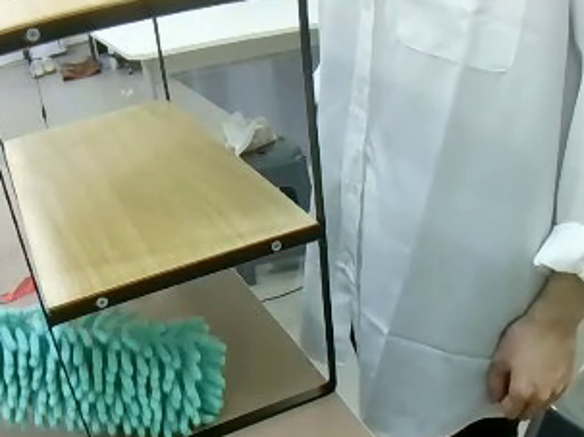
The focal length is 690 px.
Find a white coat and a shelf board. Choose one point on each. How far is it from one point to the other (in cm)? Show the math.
White coat: at (517, 20), depth ≈ 51.1 cm
Shelf board: at (132, 205), depth ≈ 55.3 cm
Gap across the image ≈ 35.0 cm
Depth gap = 55.3 - 51.1 = 4.2 cm
Total distance = sqrt(gap across the image^2 + depth gap^2) = sqrt(35.0^2 + 4.2^2) = 35.3 cm
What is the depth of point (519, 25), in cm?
51.3
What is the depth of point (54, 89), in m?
4.898
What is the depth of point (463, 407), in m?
0.721
